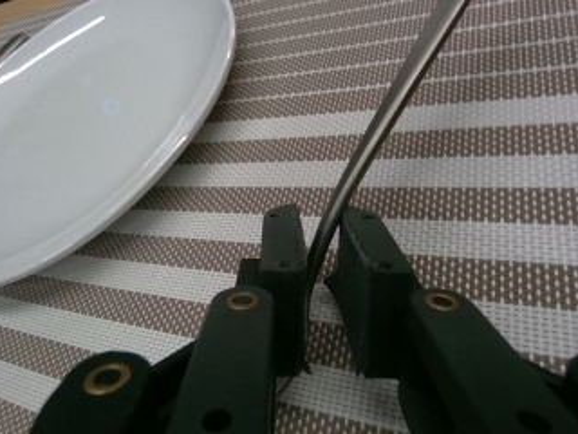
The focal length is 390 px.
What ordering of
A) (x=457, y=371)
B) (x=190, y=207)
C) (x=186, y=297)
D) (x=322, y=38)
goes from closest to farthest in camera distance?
1. (x=457, y=371)
2. (x=186, y=297)
3. (x=190, y=207)
4. (x=322, y=38)

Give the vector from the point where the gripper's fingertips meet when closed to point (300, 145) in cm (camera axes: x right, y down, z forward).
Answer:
(-0.3, -3.3, 3.5)

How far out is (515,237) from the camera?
4.10 inches

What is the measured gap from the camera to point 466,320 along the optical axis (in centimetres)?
6.3

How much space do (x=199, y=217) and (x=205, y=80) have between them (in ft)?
0.18

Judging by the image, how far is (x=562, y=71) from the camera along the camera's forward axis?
0.407 feet

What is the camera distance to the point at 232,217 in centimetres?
14.2

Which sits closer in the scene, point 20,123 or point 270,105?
point 270,105

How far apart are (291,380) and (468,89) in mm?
110

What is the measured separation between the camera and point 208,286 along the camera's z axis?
0.13 metres

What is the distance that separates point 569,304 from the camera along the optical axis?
9.2 cm

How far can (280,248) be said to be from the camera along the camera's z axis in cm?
8.1

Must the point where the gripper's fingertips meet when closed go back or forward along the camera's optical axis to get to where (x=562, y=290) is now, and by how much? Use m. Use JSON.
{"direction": "back", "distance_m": 0.018}

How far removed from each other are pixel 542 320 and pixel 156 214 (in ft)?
0.43

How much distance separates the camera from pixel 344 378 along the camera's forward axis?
0.333 ft

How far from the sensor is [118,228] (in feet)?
0.53

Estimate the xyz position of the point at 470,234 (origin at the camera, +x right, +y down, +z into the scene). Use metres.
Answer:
(0.050, 0.005, 0.109)

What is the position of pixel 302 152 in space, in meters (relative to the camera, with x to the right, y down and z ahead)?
(0.005, -0.024, 0.146)

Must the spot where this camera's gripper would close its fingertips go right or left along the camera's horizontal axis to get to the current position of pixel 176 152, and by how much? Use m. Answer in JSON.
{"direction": "left", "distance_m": 0.049}

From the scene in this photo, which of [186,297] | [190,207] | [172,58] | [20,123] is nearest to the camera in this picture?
[186,297]

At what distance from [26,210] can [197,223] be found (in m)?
0.10

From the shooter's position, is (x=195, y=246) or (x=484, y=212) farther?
(x=195, y=246)

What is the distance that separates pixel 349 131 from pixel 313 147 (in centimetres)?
1.4

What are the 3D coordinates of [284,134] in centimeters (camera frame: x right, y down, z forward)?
(-0.2, -3.2, 15.4)

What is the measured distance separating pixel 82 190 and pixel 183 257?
0.235 feet

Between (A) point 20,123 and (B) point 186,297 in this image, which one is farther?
(A) point 20,123

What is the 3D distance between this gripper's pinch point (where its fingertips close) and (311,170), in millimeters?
36
